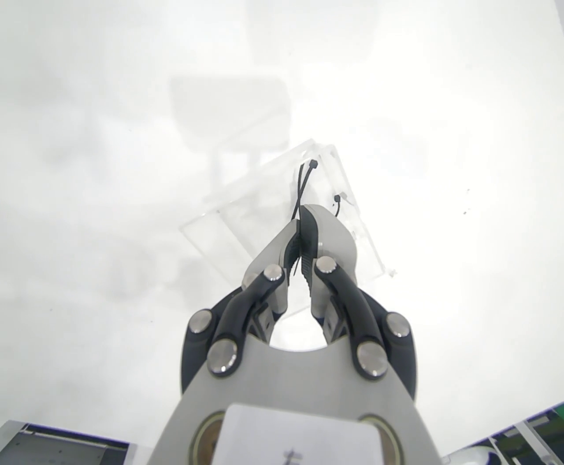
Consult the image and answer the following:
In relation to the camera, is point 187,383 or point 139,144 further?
point 139,144

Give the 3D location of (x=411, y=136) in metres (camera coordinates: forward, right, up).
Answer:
(0.138, 0.079, 0.057)

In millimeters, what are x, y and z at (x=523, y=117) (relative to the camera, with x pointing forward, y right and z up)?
(139, 159, 71)

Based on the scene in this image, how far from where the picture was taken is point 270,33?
4.30 inches

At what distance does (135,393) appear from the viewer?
22.0cm

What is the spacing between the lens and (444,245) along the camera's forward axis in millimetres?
178

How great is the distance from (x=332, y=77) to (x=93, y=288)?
0.240 meters

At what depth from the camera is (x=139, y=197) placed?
137 millimetres

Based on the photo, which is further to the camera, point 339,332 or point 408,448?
point 339,332

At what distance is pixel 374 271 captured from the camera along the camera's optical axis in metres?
0.183

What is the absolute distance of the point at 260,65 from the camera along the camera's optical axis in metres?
0.114

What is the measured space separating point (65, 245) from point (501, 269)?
377 millimetres

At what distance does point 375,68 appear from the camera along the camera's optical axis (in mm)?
120

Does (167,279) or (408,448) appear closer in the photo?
(408,448)

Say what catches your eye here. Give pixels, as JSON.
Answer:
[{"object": "zip tie", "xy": [306, 178]}]

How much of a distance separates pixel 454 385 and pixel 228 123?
0.424 meters

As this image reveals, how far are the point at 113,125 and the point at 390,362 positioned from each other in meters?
0.182

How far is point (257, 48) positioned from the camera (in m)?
0.111
